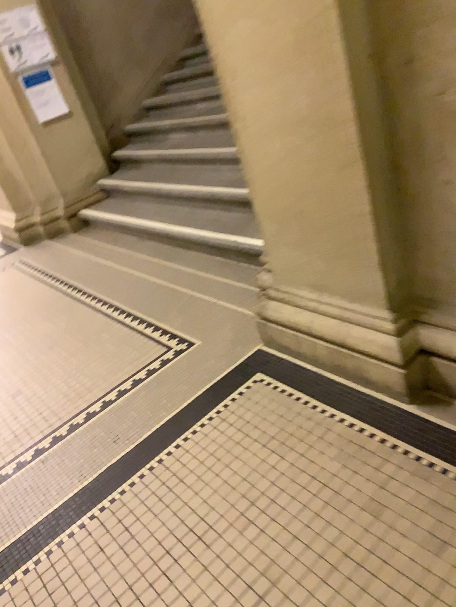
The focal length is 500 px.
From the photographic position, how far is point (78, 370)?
2.44 meters

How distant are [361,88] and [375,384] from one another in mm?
959

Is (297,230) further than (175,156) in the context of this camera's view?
No

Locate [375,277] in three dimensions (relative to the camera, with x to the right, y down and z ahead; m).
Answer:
(0.47, -0.06, 1.60)

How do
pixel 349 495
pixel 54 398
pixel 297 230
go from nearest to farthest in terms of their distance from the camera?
pixel 349 495
pixel 297 230
pixel 54 398

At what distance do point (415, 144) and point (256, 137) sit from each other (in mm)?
544

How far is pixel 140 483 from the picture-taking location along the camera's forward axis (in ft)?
5.50

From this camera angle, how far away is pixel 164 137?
475 centimetres

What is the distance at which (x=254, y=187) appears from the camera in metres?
1.83

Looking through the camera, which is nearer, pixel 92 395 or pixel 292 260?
pixel 292 260

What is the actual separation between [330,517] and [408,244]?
0.83m

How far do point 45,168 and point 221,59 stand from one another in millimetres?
3356

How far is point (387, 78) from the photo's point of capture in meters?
1.33

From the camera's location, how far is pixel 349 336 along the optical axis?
5.72 ft

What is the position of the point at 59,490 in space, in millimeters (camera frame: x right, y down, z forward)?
(-586, 679, 1758)

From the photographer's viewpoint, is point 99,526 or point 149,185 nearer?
point 99,526

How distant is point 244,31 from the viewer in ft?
4.88

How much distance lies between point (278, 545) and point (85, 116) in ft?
14.0

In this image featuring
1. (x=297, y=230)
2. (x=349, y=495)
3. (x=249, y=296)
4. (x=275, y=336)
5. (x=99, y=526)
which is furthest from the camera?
(x=249, y=296)

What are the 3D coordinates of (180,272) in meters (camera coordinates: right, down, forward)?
(-0.29, -0.15, 3.10)

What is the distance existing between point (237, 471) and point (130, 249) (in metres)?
2.42

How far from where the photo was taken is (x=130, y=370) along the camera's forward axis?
2303 millimetres

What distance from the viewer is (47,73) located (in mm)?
4285
